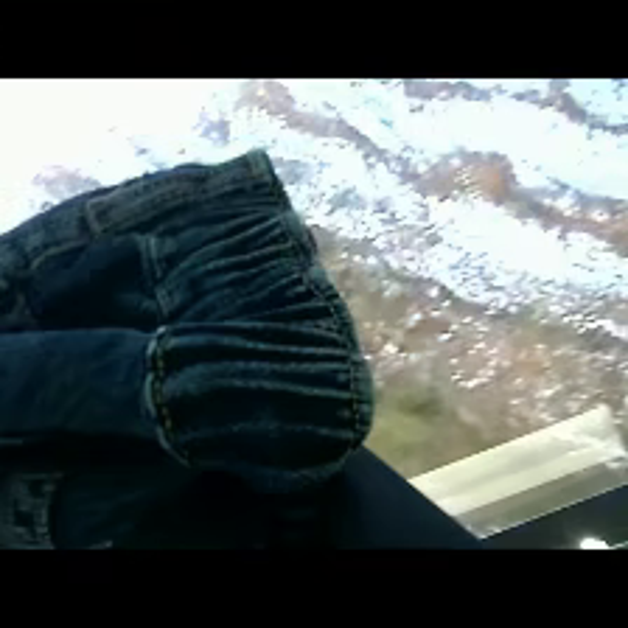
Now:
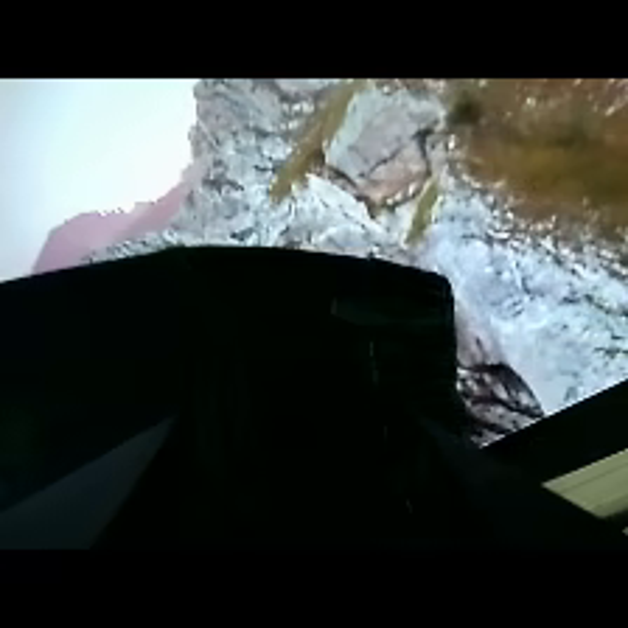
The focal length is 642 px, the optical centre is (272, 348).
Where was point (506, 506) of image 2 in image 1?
on the gripper
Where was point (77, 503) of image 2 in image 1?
on the gripper
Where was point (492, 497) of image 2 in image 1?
on the gripper
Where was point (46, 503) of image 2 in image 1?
on the gripper
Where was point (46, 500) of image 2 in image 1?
on the gripper
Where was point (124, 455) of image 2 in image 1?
on the gripper
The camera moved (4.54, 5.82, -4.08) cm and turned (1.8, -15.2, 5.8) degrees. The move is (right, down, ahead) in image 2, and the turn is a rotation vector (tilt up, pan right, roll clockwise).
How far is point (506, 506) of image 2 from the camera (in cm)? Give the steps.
In image 1: it moves with the camera, so can't triangulate
Estimated depth ≈ 11.5 cm
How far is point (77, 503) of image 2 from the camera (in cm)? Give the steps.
In image 1: it moves with the camera, so can't triangulate
Estimated depth ≈ 11.5 cm
